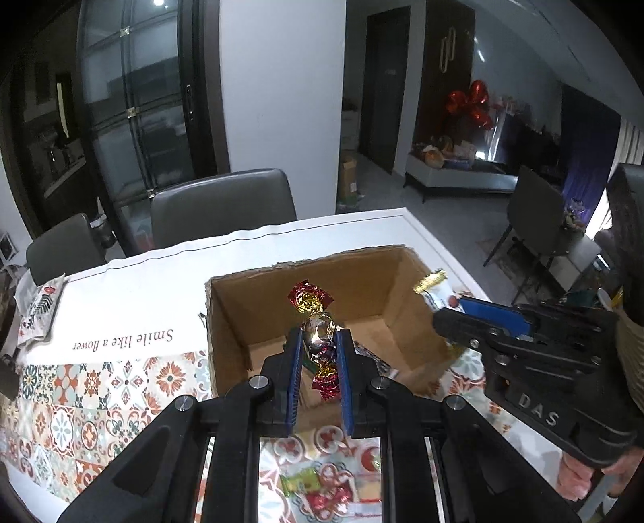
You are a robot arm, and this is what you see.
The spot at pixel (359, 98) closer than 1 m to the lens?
Nope.
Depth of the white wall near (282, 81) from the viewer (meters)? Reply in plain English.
The camera is 0.894 m from the white wall near (282, 81).
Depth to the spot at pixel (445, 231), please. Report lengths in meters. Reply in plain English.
Depth: 1.860 m.
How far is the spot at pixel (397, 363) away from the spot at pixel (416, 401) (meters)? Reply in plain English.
Estimated: 0.286 m.
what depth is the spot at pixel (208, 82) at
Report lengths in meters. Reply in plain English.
The camera is 0.785 m from the spot at pixel (208, 82).
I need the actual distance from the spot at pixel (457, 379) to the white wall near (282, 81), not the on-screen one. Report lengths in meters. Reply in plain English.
That's roughly 1.275 m.
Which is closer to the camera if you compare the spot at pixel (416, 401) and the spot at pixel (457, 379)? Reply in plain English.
The spot at pixel (416, 401) is nearer.
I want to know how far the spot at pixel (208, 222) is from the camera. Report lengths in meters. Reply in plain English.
The camera is 0.556 m from the spot at pixel (208, 222).
